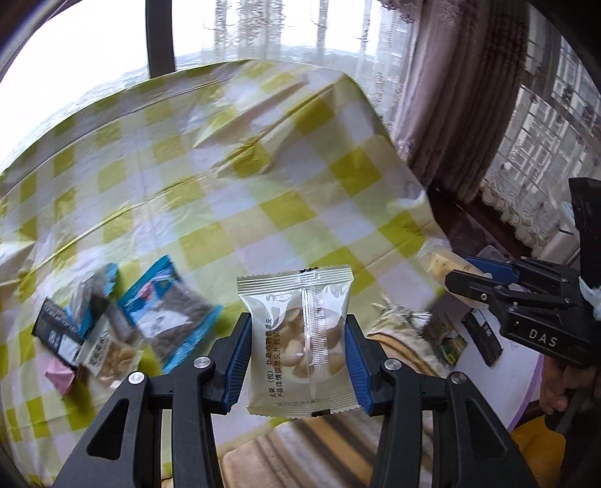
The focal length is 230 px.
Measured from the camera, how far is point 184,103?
13.50 inches

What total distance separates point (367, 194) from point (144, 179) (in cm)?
34.1

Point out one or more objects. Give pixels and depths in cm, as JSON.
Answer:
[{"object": "creased yellow-and-white checked cloth", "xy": [263, 169], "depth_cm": 31.5}, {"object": "striped blanket", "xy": [331, 451], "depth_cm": 10.9}]

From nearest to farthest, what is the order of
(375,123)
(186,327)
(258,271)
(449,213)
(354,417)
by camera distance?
(354,417) → (186,327) → (258,271) → (375,123) → (449,213)

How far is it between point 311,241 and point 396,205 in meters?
0.133

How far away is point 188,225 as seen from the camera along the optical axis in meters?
0.266

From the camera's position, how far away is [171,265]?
0.698ft

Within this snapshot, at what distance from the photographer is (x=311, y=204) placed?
11.74 inches

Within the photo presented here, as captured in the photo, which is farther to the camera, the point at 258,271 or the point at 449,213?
the point at 449,213

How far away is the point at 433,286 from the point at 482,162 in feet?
4.635

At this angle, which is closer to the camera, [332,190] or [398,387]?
[398,387]

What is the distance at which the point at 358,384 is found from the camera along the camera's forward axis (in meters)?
0.079

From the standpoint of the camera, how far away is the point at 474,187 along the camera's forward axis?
3.822 feet

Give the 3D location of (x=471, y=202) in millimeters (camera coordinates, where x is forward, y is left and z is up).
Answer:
(1343, -1327, 428)

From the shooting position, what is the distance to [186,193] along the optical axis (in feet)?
0.968

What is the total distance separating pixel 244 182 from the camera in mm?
312

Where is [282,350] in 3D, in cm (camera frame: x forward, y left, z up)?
(10.6, 0.7, -4.4)

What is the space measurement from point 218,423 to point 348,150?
1.145 ft
